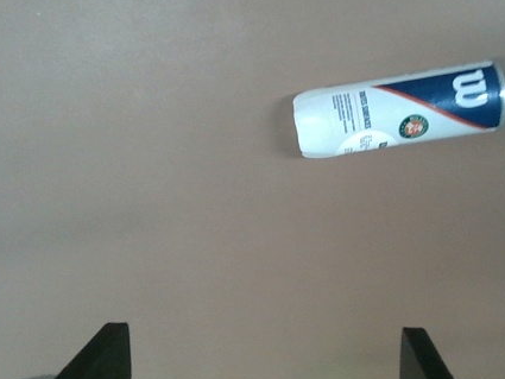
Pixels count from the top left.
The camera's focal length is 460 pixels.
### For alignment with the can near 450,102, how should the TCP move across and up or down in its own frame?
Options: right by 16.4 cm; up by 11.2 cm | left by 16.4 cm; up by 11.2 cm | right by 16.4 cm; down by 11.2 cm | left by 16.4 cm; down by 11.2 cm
right by 16.4 cm; up by 11.2 cm

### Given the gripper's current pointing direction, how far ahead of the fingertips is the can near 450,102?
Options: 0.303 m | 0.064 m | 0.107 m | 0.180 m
0.303 m

